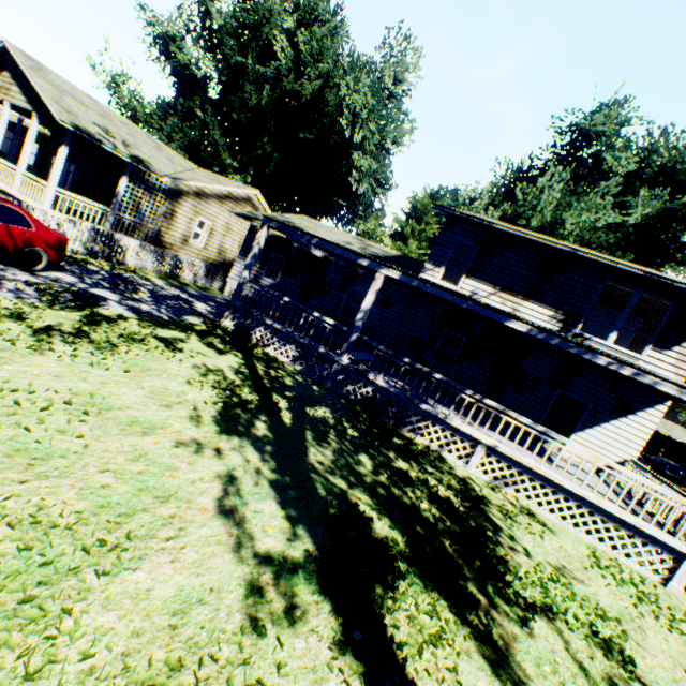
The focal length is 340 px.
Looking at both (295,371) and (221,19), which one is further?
(221,19)

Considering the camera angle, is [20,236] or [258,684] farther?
[20,236]

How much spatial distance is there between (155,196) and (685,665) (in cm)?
2423

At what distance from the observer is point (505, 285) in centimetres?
1427

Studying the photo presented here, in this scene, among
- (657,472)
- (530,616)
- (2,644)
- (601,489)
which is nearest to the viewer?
(2,644)

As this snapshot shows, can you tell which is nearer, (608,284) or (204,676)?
(204,676)

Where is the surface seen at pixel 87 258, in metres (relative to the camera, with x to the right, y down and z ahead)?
(-10.34, -3.40, 13.87)

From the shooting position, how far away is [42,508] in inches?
130

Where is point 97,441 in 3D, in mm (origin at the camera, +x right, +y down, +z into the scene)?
(-3227, 1287, 4500)

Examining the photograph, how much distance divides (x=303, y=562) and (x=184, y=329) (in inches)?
337

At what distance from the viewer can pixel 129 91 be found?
4397 centimetres

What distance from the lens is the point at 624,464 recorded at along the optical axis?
41.2 ft

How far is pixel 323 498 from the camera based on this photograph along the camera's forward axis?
18.0 feet

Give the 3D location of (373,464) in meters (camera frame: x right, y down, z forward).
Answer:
(0.67, 2.66, 7.50)

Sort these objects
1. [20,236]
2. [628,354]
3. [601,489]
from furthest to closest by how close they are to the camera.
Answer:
[628,354], [601,489], [20,236]

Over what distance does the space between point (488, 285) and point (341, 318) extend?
268 inches

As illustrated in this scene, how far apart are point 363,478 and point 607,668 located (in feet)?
13.7

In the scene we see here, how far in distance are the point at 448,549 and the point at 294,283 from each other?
1462 cm

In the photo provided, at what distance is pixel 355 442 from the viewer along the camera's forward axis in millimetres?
8234

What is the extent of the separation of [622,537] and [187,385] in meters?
13.0

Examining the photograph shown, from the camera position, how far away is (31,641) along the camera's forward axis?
2395mm

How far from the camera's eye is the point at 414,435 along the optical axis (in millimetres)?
10562

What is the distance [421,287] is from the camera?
1052cm
